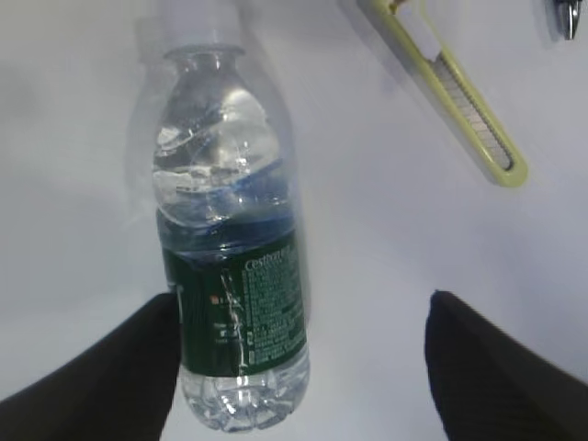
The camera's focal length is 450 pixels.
> If crop_x is updated from the bottle at (223,186)'s center x to the yellow-green knife at (402,17)'s center x, does the crop move toward the left or right?
right
> If this image were rotated 180 degrees, on which side of the bottle at (223,186) would the yellow-green knife at (402,17) be, right or left?
left
